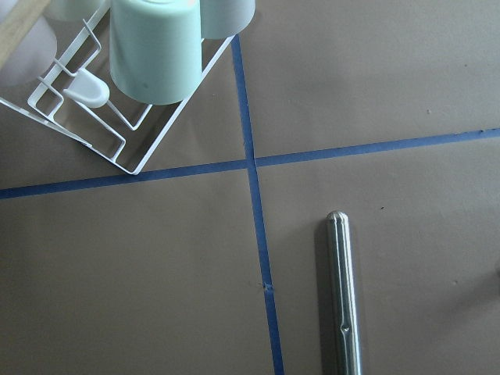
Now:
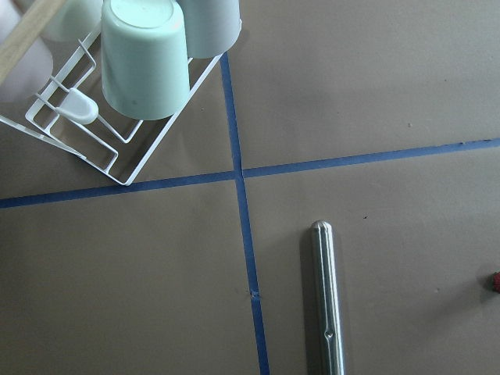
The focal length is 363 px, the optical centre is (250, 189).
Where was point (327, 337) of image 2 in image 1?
[343, 330]
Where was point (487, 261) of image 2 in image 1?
out of view
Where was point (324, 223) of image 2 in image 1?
[340, 214]
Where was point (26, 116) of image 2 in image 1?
[29, 102]
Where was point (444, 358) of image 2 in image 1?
[462, 352]
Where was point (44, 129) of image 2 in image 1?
[47, 115]
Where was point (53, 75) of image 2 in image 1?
[57, 57]
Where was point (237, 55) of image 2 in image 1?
[249, 38]
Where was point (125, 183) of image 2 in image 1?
[133, 172]
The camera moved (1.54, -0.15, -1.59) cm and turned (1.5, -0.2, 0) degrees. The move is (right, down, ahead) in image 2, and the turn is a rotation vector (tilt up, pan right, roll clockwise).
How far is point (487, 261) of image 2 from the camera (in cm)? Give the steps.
Same point in image 1: out of view, so can't triangulate
Depth by eye ≈ 41.5 cm
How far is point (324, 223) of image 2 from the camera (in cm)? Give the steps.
Same point in image 1: (340, 214)
Lens distortion: small
Corrected for the turn = (340, 214) rotated by (-1.5, 0.2, 0) degrees = (342, 224)
Shift in x = 342 − 324 = 18 px
Pixels from centre = 342 − 250 = 92 px
Depth = (focal length × move right − pixels from centre × move ahead) ÷ shift = (363 × 1.54 − 92 × (-1.59)) ÷ 18 = (559.02 − (-146.28)) ÷ 18 = 705.3 ÷ 18 = 39.2 cm
